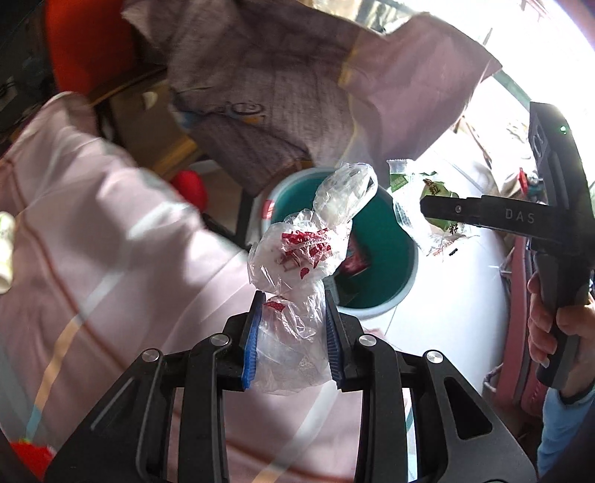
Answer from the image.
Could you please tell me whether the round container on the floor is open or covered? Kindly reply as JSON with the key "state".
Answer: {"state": "open"}
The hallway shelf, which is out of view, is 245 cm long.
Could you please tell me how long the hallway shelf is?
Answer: The hallway shelf is 245 cm long.
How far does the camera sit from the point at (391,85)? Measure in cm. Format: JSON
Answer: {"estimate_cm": 40.3}
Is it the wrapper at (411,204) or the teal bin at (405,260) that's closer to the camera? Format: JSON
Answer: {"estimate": "wrapper"}
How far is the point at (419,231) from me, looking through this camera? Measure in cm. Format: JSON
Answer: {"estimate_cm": 16.9}
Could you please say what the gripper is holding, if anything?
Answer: A crumpled clear plastic bag
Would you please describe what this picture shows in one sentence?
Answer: A black gripper holds a crumpled clear plastic bag with red print near a teal bin, beside pale pink striped fabric, while a person's hand grips a black device on the right.
